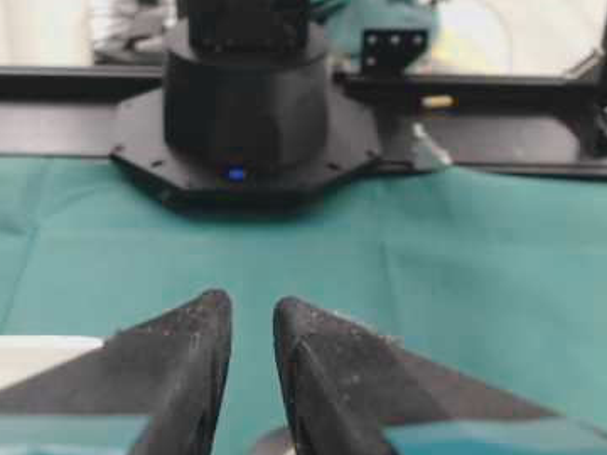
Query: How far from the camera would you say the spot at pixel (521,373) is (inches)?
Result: 24.9 in.
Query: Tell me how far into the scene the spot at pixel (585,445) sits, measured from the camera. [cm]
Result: 8.7 cm.
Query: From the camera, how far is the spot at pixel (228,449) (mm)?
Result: 559 mm.
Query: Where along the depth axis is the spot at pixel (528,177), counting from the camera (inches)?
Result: 33.8 in.
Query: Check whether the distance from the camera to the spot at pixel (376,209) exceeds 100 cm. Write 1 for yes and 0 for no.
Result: 0
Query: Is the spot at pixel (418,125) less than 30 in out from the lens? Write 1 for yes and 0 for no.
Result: 0
